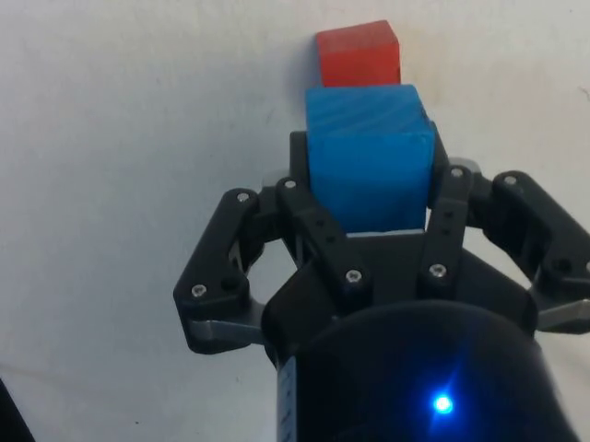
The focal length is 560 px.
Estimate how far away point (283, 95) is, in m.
0.40
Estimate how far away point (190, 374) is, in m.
0.57
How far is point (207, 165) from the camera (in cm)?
43.5
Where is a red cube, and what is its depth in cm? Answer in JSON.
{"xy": [359, 55], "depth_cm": 33.7}
